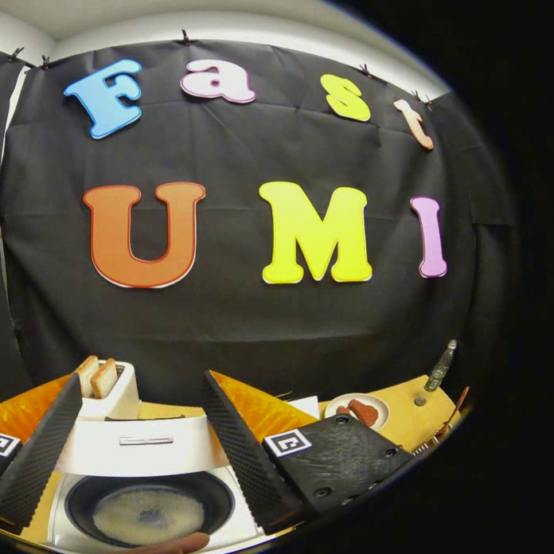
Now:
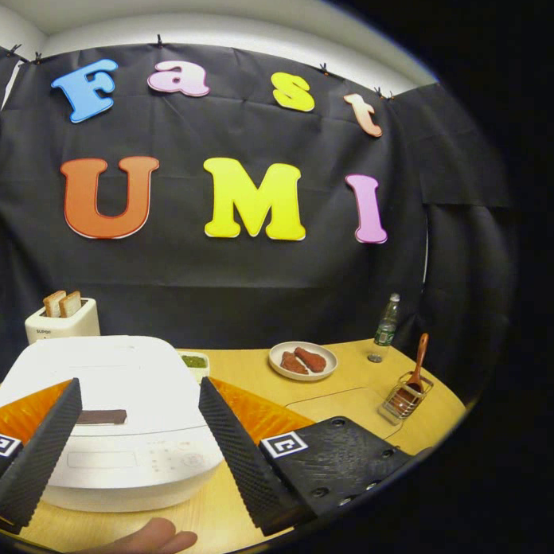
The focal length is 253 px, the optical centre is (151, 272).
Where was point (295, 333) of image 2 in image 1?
[351, 385]
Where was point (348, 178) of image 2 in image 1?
[413, 202]
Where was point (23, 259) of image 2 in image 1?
[46, 307]
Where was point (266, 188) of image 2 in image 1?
[331, 218]
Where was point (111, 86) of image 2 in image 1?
[136, 92]
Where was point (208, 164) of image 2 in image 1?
[264, 190]
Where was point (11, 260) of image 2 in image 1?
[32, 308]
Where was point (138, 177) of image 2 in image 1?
[180, 210]
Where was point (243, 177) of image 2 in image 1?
[305, 206]
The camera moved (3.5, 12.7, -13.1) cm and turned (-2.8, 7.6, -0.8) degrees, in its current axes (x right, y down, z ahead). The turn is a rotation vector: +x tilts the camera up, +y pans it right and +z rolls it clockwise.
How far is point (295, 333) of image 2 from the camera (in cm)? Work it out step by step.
Same point in image 1: (351, 385)
Lens distortion: too large to triangulate
Estimated depth ≈ 76.3 cm
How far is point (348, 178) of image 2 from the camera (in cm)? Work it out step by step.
Same point in image 1: (413, 202)
Lens distortion: too large to triangulate
Estimated depth ≈ 64.9 cm
